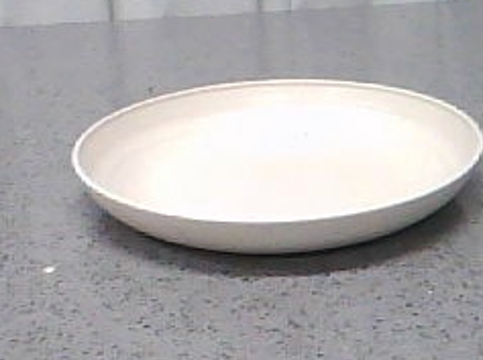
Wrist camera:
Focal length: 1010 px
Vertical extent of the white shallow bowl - 2.8 centimeters
